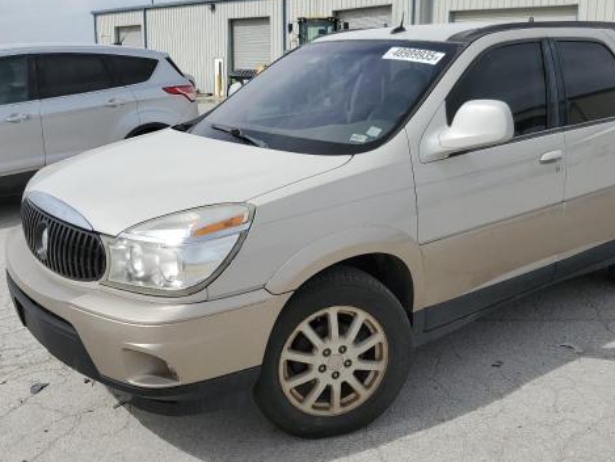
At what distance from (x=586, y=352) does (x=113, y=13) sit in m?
39.9

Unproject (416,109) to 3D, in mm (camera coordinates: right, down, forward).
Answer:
(497, -554, 3086)

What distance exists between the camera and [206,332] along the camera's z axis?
250 centimetres

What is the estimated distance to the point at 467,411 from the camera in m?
3.17

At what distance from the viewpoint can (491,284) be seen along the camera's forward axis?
3.43m

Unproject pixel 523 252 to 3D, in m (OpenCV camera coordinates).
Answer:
(1.13, 0.11, 3.53)

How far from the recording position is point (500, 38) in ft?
11.4

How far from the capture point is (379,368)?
2.98 m

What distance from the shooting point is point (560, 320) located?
13.8 feet

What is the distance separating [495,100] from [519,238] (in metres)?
0.73

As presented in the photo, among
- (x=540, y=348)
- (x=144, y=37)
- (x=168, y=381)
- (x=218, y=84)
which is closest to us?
(x=168, y=381)

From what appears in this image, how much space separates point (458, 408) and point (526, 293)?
845 mm

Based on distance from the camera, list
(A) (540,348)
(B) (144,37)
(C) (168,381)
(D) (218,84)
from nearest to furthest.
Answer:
(C) (168,381)
(A) (540,348)
(D) (218,84)
(B) (144,37)

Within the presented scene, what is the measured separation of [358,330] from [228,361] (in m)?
0.61

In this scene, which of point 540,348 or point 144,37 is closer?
point 540,348

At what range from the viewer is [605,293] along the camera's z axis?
463 cm

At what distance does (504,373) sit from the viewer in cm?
354

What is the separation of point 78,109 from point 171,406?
208 inches

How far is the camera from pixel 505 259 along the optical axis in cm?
344

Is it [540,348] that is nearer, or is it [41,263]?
[41,263]

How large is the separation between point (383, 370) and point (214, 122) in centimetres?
169

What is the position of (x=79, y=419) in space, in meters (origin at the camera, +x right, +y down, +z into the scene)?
(-1.04, 0.86, 3.19)
